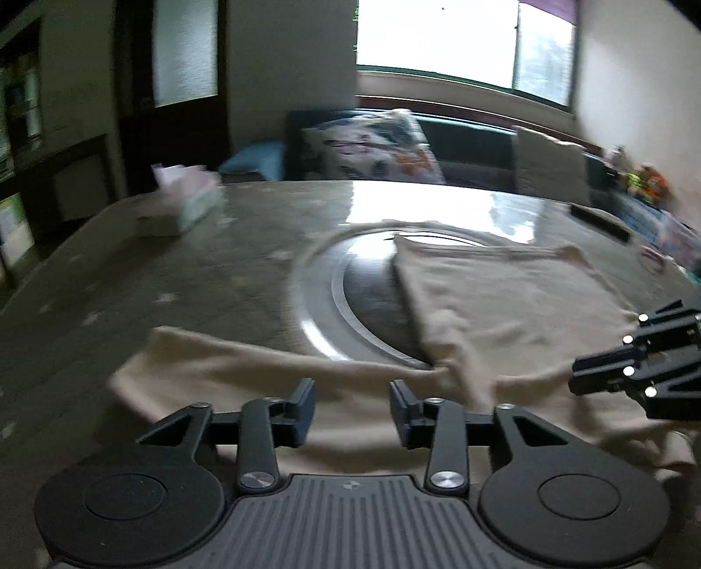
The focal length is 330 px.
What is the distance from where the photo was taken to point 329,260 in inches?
13.69

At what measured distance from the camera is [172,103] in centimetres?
176.1

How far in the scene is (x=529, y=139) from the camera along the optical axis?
1.604 m

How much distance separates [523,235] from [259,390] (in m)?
0.425

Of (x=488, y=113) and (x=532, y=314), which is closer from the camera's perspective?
(x=532, y=314)

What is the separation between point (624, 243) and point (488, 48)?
2582 millimetres

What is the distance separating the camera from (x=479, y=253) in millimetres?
373

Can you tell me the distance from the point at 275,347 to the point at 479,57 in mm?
2970

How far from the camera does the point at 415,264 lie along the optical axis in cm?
34.0

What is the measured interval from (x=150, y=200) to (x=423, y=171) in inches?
55.03

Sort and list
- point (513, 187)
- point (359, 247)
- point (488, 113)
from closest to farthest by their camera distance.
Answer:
point (359, 247) → point (513, 187) → point (488, 113)

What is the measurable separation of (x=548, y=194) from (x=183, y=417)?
216.9 centimetres

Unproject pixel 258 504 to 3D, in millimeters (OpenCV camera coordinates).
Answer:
(-18, 37, 52)

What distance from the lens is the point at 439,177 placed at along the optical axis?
154.7cm

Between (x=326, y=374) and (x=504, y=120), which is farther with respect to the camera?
(x=504, y=120)

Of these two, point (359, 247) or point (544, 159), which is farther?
point (544, 159)

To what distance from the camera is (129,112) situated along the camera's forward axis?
61.65 inches

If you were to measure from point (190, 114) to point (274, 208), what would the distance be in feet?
6.441

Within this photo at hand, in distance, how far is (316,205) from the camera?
0.470 metres

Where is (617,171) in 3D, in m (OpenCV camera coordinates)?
(1.952, -1.007, 1.645)

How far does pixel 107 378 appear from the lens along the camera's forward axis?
7.74 inches

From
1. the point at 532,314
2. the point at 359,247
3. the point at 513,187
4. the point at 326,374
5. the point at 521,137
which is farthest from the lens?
the point at 513,187

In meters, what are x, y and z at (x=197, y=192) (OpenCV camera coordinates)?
(-0.219, -0.162, 0.402)
